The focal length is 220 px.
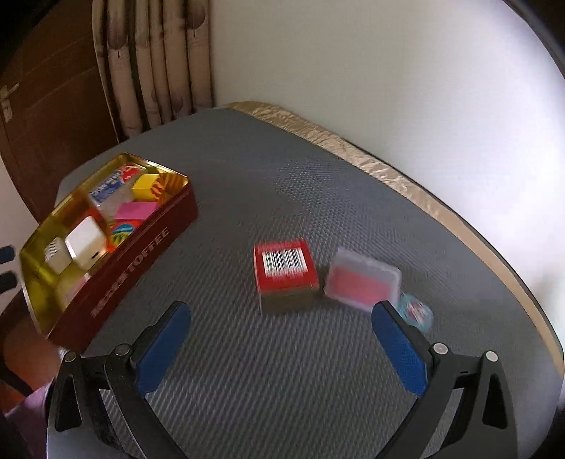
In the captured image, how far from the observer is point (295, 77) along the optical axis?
0.415m

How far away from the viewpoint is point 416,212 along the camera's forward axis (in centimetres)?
28.7

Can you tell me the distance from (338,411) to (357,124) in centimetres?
46.3

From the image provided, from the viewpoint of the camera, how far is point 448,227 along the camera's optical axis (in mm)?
271

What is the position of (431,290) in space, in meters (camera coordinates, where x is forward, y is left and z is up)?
(0.204, -0.173, -0.057)

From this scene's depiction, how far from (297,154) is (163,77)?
0.644m

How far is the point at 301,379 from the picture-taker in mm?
148

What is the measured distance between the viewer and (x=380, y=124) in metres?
0.341

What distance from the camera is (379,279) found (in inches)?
7.44

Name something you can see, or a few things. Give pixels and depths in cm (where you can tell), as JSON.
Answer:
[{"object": "clear case", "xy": [360, 282]}, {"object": "red barcode box", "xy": [283, 267], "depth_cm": 16.0}, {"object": "teal tin", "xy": [417, 314], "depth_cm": 16.6}, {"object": "toffee tin", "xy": [141, 261], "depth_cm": 18.4}, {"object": "grey mesh mat", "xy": [282, 388]}]

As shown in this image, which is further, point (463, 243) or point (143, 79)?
point (143, 79)

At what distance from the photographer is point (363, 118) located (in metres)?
0.361

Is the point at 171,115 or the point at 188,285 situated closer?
the point at 188,285

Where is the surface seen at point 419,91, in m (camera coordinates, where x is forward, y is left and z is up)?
(0.245, -0.232, 0.253)

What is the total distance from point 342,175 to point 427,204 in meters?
0.152

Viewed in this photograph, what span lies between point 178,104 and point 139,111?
6.03 inches

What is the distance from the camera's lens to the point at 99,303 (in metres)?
0.143

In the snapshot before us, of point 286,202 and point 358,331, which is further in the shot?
point 286,202
